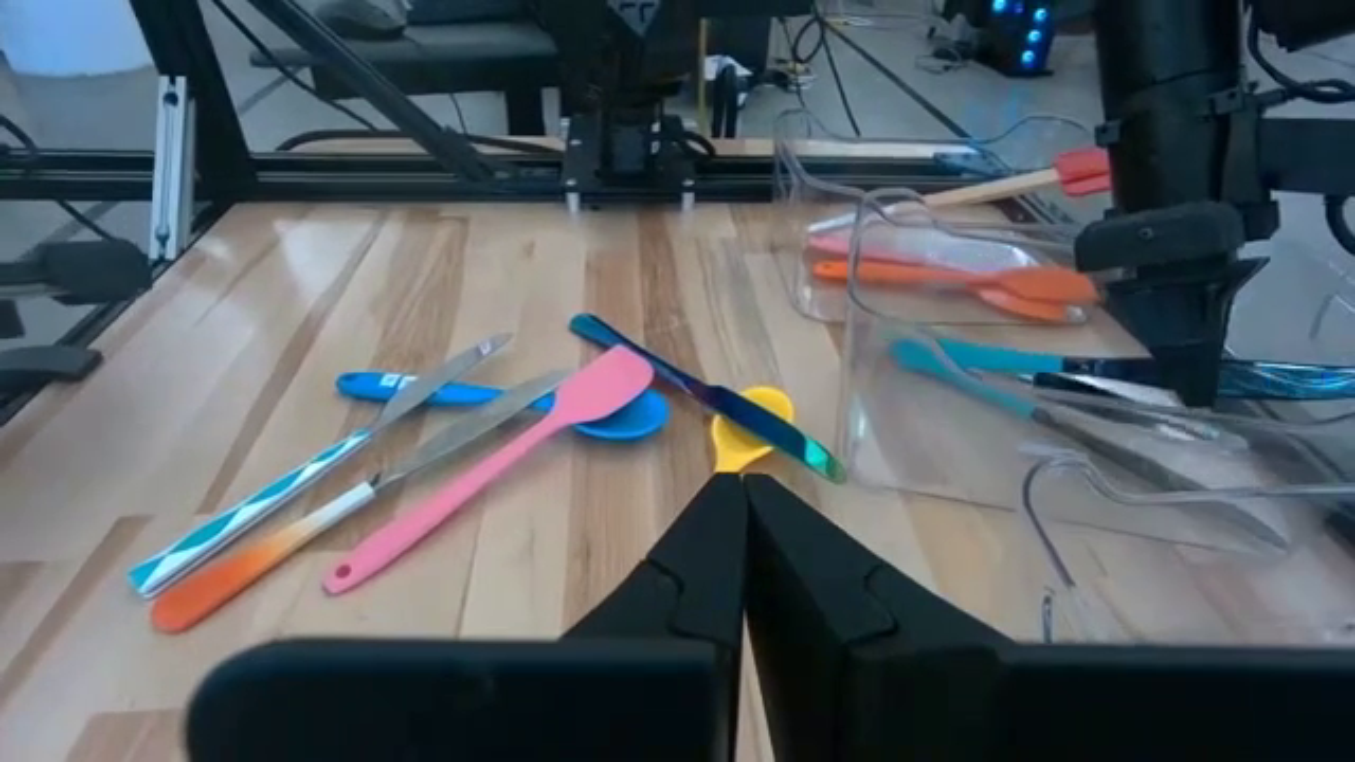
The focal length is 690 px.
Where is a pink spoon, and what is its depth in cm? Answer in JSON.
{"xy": [608, 382], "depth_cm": 40.6}
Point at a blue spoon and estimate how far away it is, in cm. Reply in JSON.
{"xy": [369, 384], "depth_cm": 40.9}
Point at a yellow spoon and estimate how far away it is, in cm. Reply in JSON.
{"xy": [742, 447], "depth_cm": 37.9}
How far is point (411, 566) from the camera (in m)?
0.323
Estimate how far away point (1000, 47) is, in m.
4.500
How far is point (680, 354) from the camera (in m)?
0.464
